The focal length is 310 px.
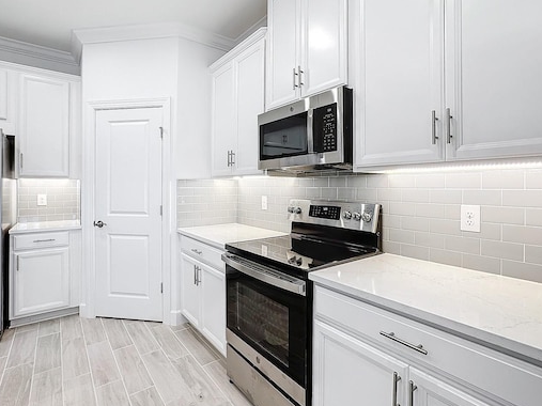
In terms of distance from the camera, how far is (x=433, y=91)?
4.08 ft

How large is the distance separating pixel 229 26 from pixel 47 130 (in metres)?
2.07

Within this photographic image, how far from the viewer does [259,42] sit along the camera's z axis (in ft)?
7.24

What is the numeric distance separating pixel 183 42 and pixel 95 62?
86 centimetres

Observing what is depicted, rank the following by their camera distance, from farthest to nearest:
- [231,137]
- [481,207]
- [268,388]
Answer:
[231,137] → [268,388] → [481,207]

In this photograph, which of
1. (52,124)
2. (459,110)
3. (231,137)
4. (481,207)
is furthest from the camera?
(52,124)

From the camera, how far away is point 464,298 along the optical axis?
109cm

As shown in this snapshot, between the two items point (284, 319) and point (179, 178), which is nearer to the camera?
point (284, 319)

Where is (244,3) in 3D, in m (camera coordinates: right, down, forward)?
(-0.21, -1.62, 2.47)

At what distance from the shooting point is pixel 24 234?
2.88 meters

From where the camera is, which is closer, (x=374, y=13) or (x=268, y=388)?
(x=374, y=13)

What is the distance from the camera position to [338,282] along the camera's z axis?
129cm

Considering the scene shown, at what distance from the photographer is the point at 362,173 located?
1.92 m

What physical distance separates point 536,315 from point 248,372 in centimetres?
148

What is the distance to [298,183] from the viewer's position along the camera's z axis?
244cm

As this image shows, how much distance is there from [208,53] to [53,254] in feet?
7.92

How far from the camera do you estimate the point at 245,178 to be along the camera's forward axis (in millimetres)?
3086

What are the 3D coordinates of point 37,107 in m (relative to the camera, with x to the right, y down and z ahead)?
(-2.26, -0.94, 3.08)

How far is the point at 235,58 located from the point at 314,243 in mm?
1629

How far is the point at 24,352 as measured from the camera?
255 cm

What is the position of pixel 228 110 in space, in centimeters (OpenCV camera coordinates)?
(-37, -81, 268)

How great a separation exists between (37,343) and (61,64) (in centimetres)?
286

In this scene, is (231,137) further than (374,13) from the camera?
Yes
